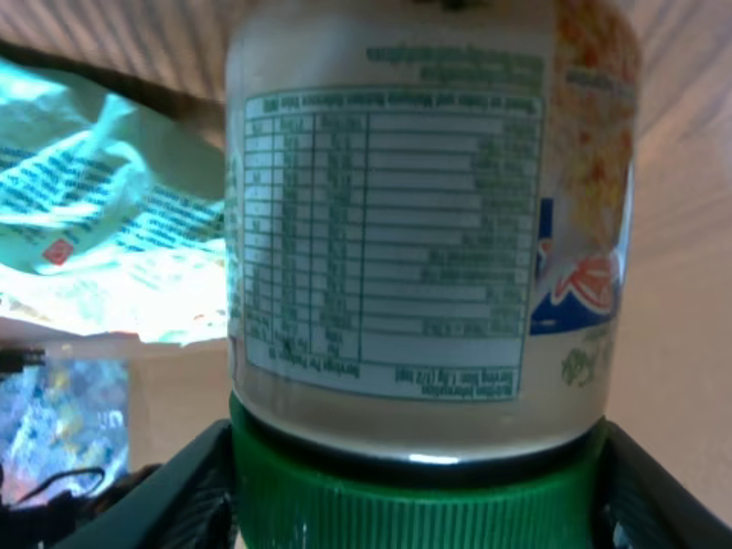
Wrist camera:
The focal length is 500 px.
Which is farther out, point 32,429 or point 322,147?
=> point 32,429
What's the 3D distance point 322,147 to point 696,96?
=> 0.125 m
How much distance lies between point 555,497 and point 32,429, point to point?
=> 1.307 m
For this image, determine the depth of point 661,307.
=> 0.565 m
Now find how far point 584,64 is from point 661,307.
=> 0.597 m
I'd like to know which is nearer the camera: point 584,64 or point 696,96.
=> point 584,64
